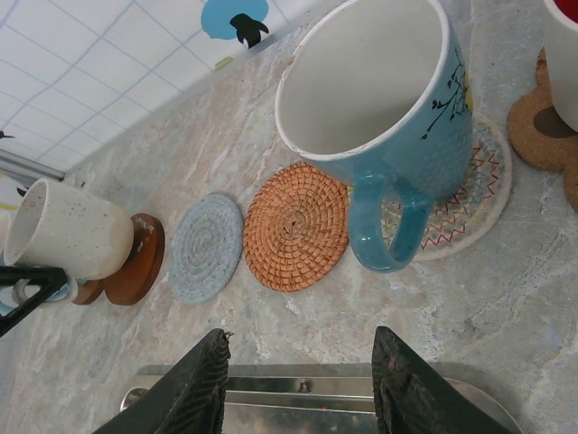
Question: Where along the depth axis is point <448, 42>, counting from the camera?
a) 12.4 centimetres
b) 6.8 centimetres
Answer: a

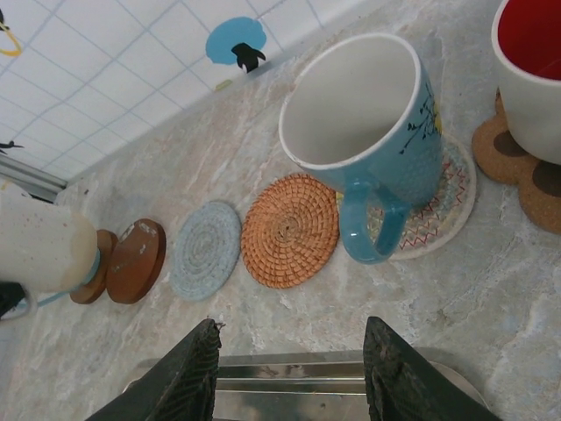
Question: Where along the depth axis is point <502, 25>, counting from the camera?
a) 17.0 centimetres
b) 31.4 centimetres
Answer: a

